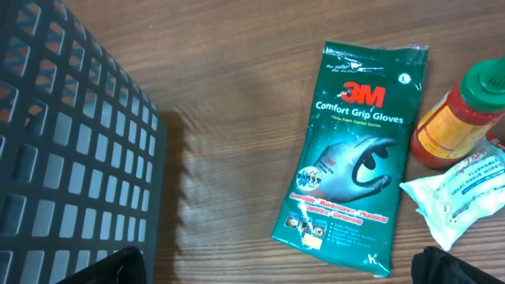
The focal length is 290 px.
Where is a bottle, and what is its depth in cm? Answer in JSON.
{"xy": [470, 109], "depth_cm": 23.1}
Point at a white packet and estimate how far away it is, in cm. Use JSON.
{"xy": [461, 195], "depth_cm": 30.4}
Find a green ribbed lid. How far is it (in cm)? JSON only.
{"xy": [492, 85], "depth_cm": 21.2}
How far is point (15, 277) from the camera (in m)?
0.192
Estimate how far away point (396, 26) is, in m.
0.422
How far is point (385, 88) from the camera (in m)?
0.378
